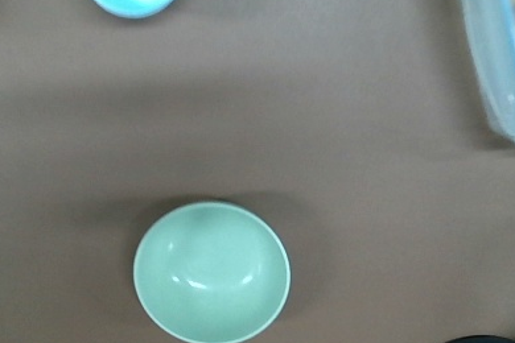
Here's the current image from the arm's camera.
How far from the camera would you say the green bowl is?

48.8 cm

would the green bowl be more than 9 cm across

Yes

